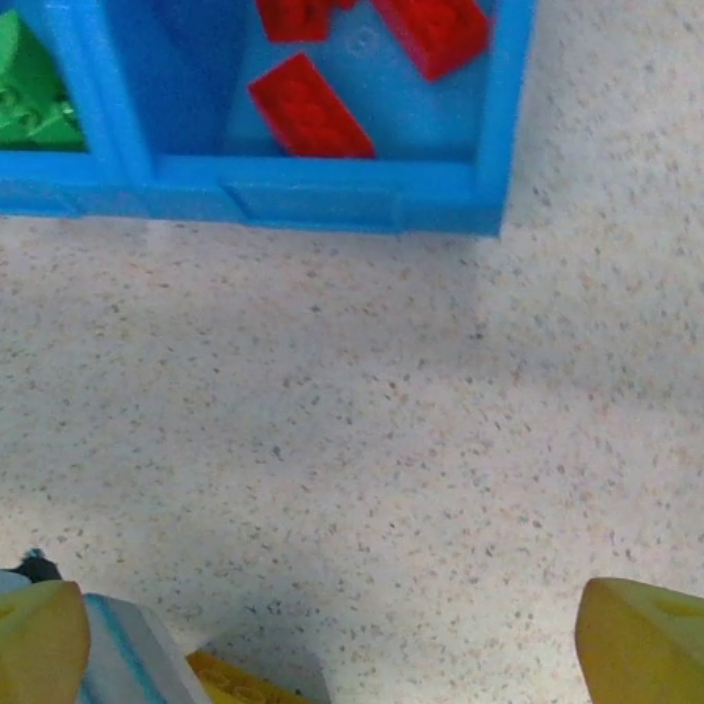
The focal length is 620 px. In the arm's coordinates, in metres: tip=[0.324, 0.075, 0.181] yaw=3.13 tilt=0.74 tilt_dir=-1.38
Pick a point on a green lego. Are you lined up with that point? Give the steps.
Green lego: at (16, 109)
Where the gripper would land if lowered straight down: (402, 571)
Gap right in the picture ≈ -0.167 m
Gap up in the picture ≈ 0.208 m
Picture right, in the arm's axes = (cos(yaw), sin(yaw)) = (cos(3.13), sin(3.13)) = (-1.000, 0.012)
Picture up, in the arm's axes = (-sin(yaw), cos(yaw)) = (-0.012, -1.000)
Move = gap right · picture right + gap up · picture up = -0.167 · (-1.000, 0.012) + 0.208 · (-0.012, -1.000) = (0.165, -0.210) m
Goal = tip + move = (0.324, 0.075) + (0.165, -0.210) = (0.489, -0.135) m
Distance to move = √(0.165² + (-0.210)²) = 0.267 m
Lined up (within 0.02 m)? 0.267 ≥ 0.02, so no
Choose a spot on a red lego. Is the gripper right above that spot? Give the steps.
Red lego: at (307, 117)
Where the gripper would land if lowered straight down: (402, 571)
Gap right in the picture ≈ -0.033 m
Gap up in the picture ≈ 0.200 m
Picture right, in the arm's axes = (cos(yaw), sin(yaw)) = (cos(3.13), sin(3.13)) = (-1.000, 0.012)
Picture up, in the arm's axes = (-sin(yaw), cos(yaw)) = (-0.012, -1.000)
Move = gap right · picture right + gap up · picture up = -0.033 · (-1.000, 0.012) + 0.200 · (-0.012, -1.000) = (0.031, -0.200) m
Goal = tip + move = (0.324, 0.075) + (0.031, -0.200) = (0.355, -0.125) m
Distance to move = √(0.031² + (-0.200)²) = 0.202 m
Lined up (within 0.02 m)? 0.202 ≥ 0.02, so no
